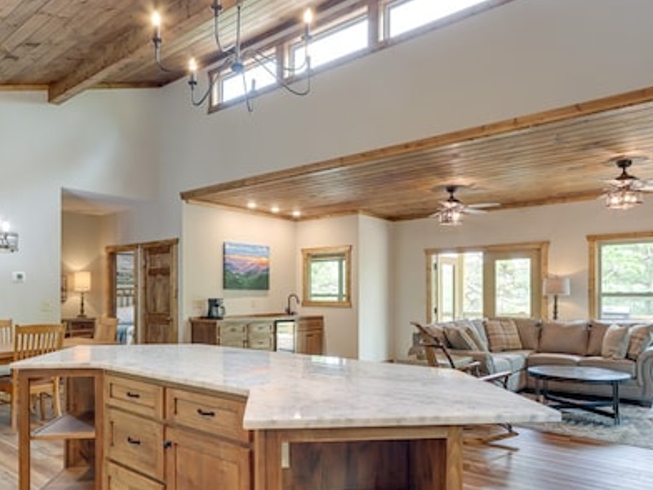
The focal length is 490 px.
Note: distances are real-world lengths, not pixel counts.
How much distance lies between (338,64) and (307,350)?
463 cm

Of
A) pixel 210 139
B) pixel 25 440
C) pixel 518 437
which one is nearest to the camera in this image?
pixel 25 440

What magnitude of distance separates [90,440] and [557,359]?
5216mm

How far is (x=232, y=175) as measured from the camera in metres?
6.38

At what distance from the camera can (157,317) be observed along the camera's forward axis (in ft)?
24.0

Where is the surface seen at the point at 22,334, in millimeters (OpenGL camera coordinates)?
(-2709, -803, -4303)

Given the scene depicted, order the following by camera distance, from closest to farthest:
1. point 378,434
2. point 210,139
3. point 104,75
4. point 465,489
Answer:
point 378,434
point 465,489
point 104,75
point 210,139

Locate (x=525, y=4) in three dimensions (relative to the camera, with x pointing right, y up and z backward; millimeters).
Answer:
(1590, 1909, -4152)

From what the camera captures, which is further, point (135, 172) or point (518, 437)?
point (135, 172)

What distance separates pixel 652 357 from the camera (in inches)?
214

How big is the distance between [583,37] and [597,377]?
10.0 feet

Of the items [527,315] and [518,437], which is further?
[527,315]

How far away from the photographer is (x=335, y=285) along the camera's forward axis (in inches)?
331

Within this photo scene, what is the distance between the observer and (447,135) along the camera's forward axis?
4.49 metres

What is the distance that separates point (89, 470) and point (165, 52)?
4814 mm

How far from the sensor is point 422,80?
15.5ft

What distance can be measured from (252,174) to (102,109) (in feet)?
7.92

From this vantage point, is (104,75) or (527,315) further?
(527,315)

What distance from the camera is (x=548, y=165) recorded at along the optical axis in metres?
5.42

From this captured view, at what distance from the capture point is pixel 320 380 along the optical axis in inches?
78.1

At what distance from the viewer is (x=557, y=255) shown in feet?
24.1

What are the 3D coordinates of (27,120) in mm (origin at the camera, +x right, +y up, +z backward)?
(-3590, 1469, -5988)

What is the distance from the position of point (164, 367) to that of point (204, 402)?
0.42 metres
